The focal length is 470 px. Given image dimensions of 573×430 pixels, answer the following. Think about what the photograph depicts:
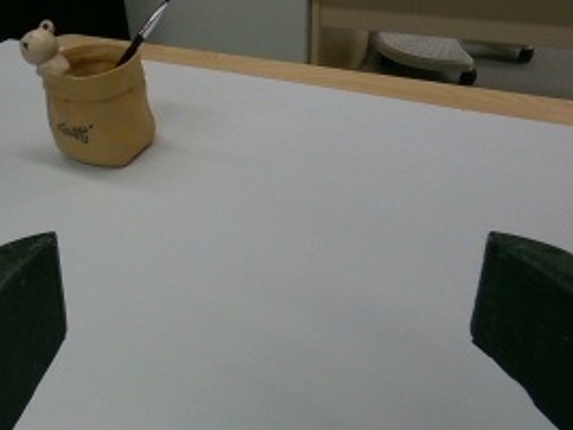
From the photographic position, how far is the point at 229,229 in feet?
0.982

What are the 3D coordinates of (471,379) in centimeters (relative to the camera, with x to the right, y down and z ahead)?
(8.2, 7.4, 21.9)

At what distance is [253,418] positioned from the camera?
0.659ft

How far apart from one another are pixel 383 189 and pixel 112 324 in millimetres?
200

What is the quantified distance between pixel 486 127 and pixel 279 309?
0.252 metres

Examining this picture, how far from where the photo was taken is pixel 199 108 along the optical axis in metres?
0.435

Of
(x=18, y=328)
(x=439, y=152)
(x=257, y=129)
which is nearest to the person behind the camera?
(x=18, y=328)

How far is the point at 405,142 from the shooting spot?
0.382m

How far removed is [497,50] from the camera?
6.841 feet

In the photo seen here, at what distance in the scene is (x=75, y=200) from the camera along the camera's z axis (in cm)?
32.4

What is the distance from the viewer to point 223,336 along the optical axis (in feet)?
0.767

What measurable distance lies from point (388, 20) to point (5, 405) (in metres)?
1.555

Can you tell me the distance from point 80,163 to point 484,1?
4.251ft

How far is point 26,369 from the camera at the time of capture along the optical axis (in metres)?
0.075

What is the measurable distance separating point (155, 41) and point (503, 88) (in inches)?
51.84

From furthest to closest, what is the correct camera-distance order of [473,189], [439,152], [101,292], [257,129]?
[257,129] > [439,152] > [473,189] > [101,292]

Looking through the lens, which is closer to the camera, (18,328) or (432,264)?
(18,328)

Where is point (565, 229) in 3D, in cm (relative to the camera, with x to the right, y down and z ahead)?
(16.4, 0.9, 29.9)

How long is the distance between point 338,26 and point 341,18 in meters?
0.029

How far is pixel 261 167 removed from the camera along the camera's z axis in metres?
0.356

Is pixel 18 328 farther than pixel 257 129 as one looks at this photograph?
No

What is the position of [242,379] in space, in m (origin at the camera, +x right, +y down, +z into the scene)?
(-0.021, 0.077, 0.215)
